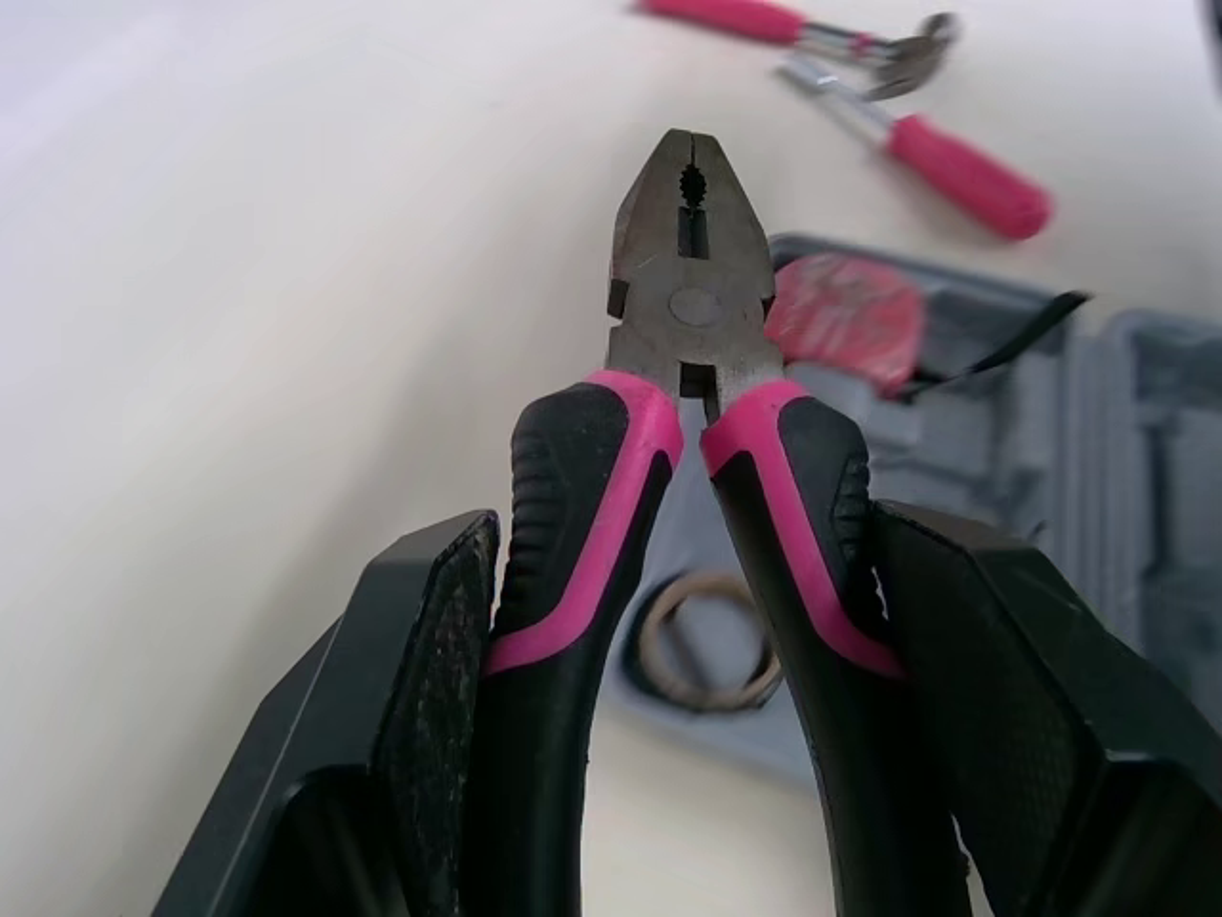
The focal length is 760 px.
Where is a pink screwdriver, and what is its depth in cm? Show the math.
Location: (1012, 205)
Endpoints: (903, 163), (928, 122)
Size in the image = sqrt((928 - 903)^2 + (163 - 122)^2) = 48 px
Real size ≈ 2.1 cm
Depth = focal length * real size / size in the image = 760 * 2.1 / 48 = 33.2 cm
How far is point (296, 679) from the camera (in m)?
0.062
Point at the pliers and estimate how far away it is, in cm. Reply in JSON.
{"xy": [596, 444], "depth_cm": 9.4}
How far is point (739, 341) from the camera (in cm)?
11.7
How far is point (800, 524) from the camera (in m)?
0.090
